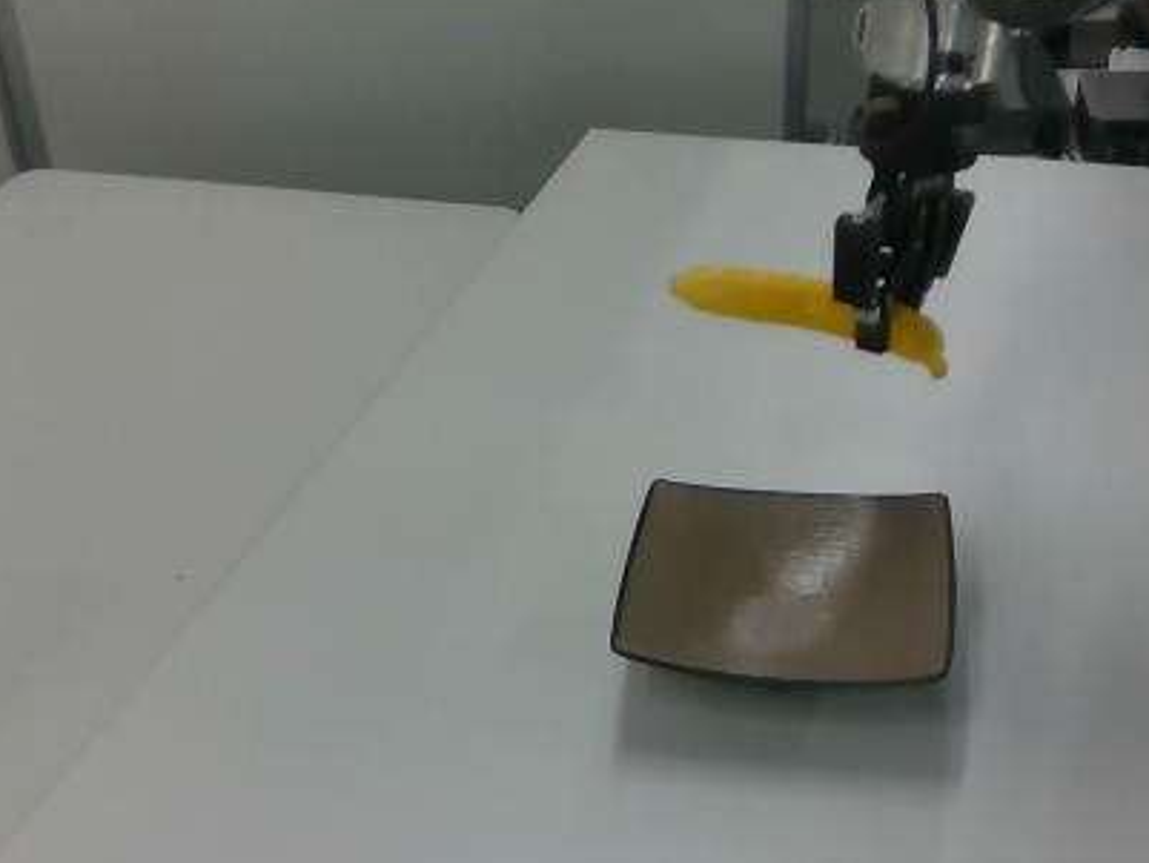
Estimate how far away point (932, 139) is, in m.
1.084
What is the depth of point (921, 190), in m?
1.124
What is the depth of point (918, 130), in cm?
108.3
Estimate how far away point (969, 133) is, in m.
1.091
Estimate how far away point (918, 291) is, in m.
1.180
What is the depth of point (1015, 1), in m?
0.935
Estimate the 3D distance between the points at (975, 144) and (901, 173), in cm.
5.2
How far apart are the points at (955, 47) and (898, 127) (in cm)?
5.9
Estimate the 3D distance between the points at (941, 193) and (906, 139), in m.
0.071
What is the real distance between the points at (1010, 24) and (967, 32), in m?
0.096
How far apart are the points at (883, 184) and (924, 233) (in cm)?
5.9
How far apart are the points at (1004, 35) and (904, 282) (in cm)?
17.7
